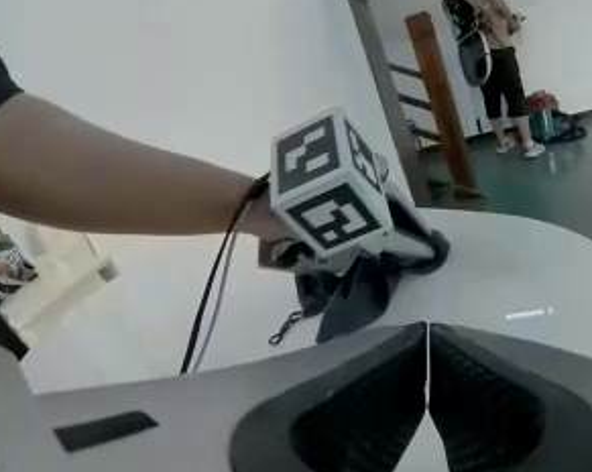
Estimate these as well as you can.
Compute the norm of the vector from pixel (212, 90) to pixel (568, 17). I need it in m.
3.159 m
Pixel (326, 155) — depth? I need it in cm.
20.9 cm
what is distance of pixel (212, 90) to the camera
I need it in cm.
62.1 cm
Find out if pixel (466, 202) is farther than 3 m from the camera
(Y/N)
N
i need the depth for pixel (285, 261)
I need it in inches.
12.5 in
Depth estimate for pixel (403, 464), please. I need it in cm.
17.3 cm
